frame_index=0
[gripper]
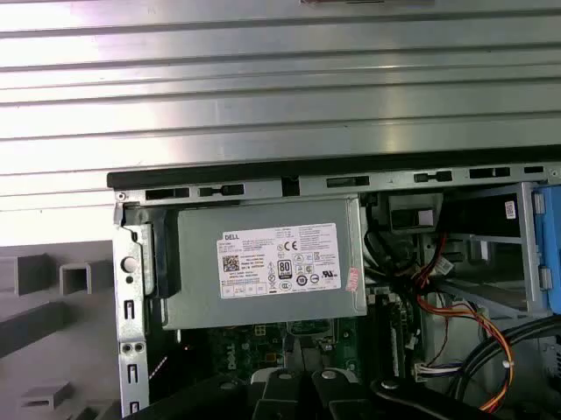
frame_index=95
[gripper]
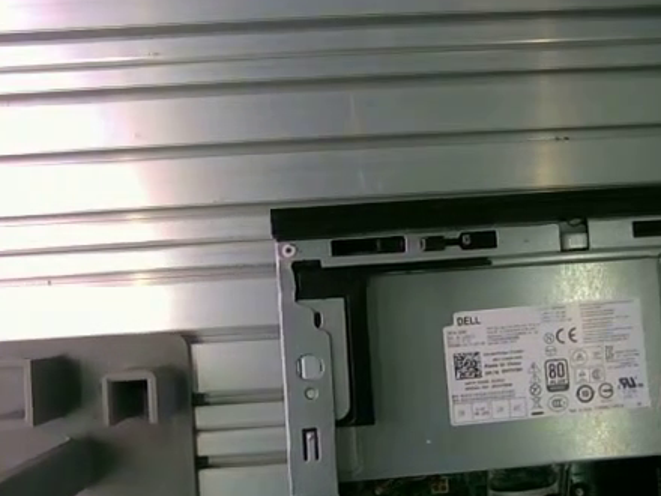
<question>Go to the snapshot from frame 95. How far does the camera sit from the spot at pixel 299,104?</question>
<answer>39.6 centimeters</answer>
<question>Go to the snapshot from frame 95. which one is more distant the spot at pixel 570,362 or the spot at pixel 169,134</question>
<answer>the spot at pixel 169,134</answer>
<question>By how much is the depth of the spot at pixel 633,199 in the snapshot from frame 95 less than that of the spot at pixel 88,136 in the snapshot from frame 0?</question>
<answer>16.3 centimeters</answer>
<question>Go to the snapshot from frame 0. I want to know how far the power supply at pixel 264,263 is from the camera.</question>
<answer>22.3 centimeters</answer>
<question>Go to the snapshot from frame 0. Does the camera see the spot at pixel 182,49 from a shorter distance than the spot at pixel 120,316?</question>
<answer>no</answer>
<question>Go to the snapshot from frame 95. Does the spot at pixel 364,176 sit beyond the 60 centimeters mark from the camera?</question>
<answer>no</answer>
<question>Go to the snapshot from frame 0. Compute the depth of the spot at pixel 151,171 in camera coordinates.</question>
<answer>21.3 centimeters</answer>
